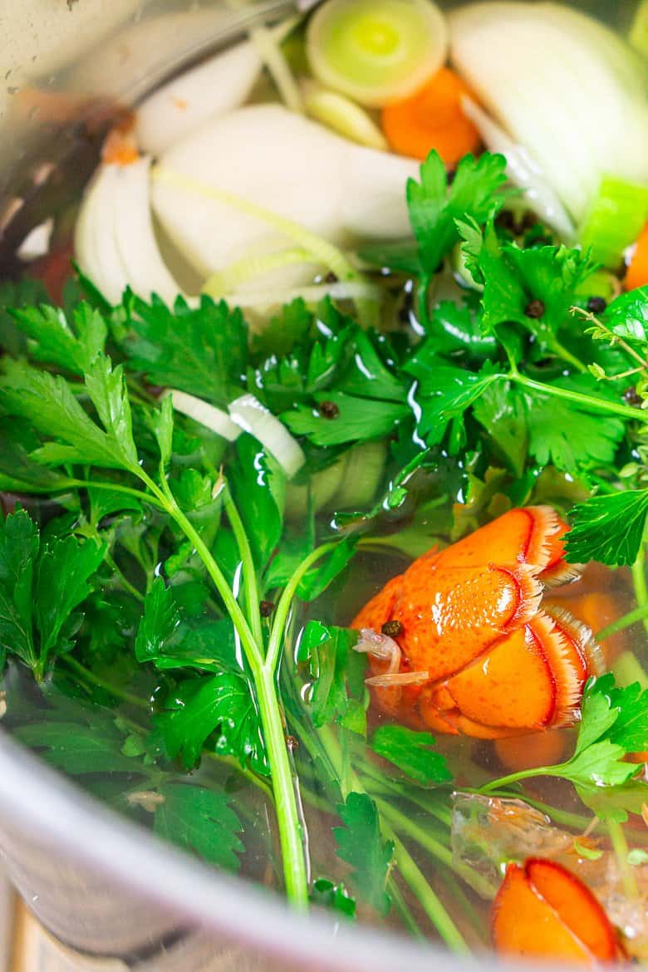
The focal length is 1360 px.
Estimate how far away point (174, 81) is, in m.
0.391
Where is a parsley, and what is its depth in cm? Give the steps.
Location: (452, 202)
Opposite edges: (419, 257), (493, 155)
Apparent size = sqrt((493 - 419)**2 + (257 - 155)**2) = 126 px
Physical size ~ 3.1 cm
Distance from the camera = focal length * physical size / apparent size = 1360 * 3.1 / 126 = 33.5 cm
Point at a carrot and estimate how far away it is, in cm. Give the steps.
Location: (432, 120)
Opposite edges: (387, 138), (470, 93)
Apparent size = sqrt((470 - 387)**2 + (138 - 93)**2) = 94 px
Physical size ~ 2.6 cm
Distance from the camera = focal length * physical size / apparent size = 1360 * 2.6 / 94 = 37.6 cm
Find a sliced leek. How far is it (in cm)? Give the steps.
Location: (342, 115)
Opposite edges: (302, 87), (389, 147)
Apparent size = sqrt((389 - 302)**2 + (147 - 87)**2) = 106 px
Physical size ~ 2.9 cm
Distance from the camera = focal length * physical size / apparent size = 1360 * 2.9 / 106 = 37.2 cm
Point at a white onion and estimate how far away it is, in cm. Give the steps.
Location: (275, 186)
Opposite edges: (153, 193), (417, 172)
Apparent size = sqrt((417 - 153)**2 + (193 - 172)**2) = 265 px
Physical size ~ 7.2 cm
Distance from the camera = focal length * physical size / apparent size = 1360 * 7.2 / 265 = 37.0 cm
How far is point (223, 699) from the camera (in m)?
0.286
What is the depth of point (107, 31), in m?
0.375
